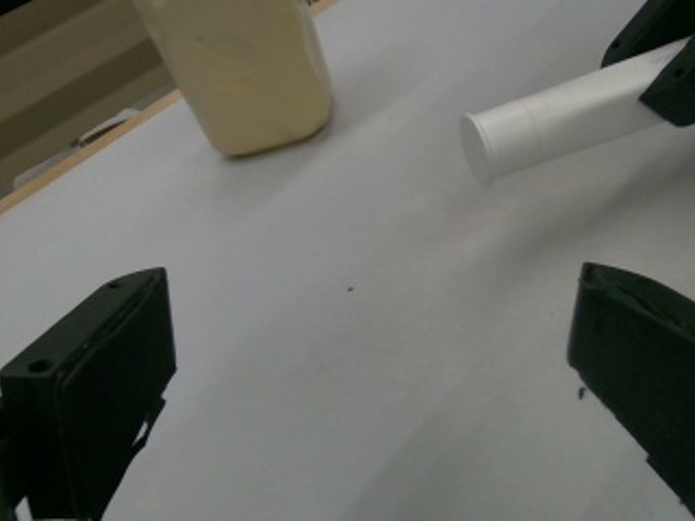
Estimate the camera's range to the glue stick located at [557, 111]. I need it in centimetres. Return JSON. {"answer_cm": 16.1}
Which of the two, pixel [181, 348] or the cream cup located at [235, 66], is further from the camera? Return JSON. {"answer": "cream cup located at [235, 66]"}
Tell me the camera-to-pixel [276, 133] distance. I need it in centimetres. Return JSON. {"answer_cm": 29.2}
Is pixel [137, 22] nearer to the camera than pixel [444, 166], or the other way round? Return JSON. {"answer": "pixel [444, 166]"}
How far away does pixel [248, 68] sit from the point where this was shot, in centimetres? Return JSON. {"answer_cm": 26.1}
